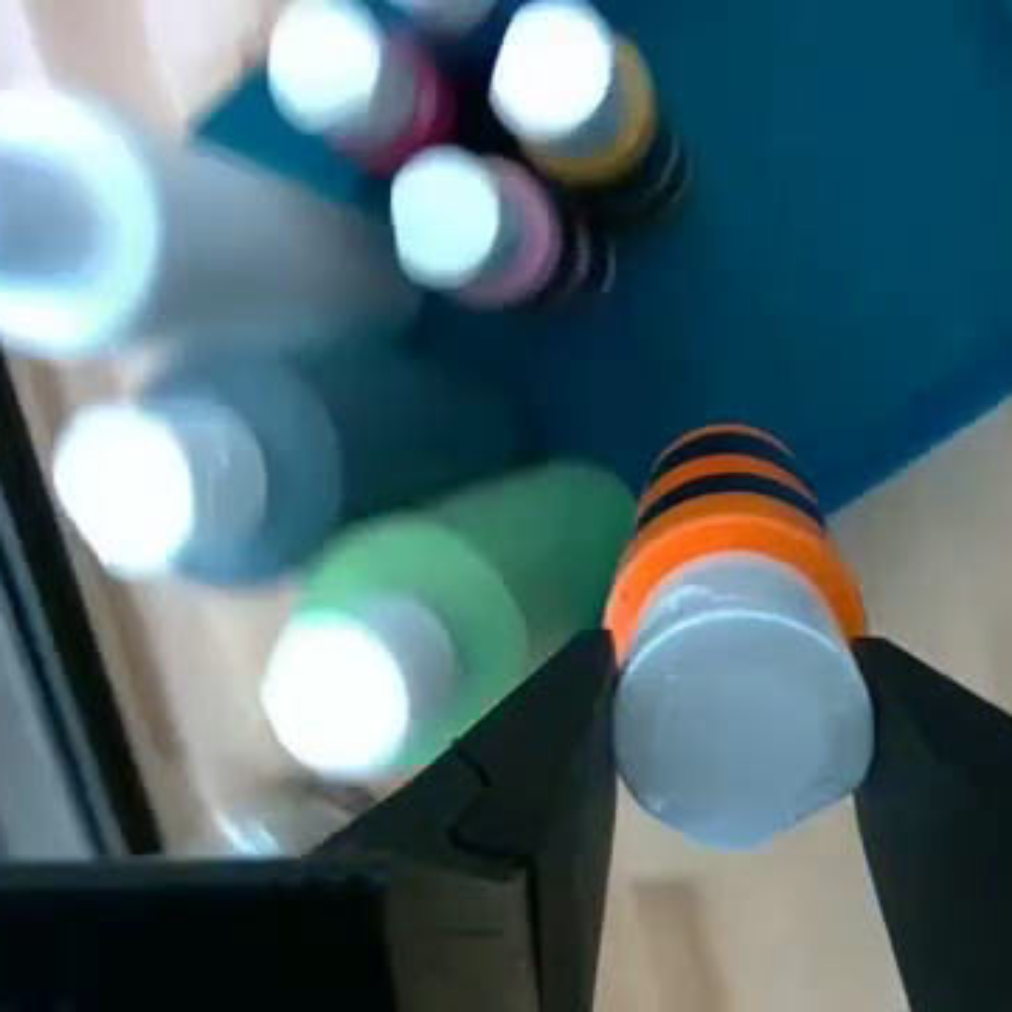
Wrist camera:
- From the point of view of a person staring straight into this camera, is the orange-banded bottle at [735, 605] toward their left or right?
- left
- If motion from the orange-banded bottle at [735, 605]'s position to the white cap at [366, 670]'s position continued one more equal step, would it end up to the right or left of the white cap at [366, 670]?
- left
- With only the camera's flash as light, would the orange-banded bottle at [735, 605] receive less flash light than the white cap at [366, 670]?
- no
